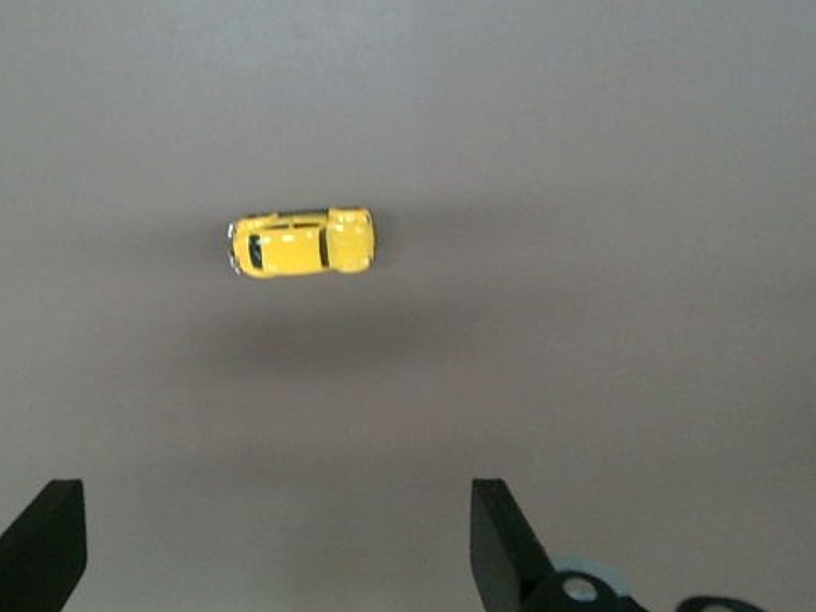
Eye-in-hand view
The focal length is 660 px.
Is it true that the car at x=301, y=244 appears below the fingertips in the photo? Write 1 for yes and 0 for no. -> 0.
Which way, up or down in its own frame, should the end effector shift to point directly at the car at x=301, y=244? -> Up.
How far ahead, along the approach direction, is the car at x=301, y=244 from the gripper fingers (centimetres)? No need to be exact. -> 31 centimetres forward.
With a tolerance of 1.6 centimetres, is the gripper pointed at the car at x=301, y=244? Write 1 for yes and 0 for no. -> 0
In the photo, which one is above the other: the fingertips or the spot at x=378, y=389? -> The spot at x=378, y=389.
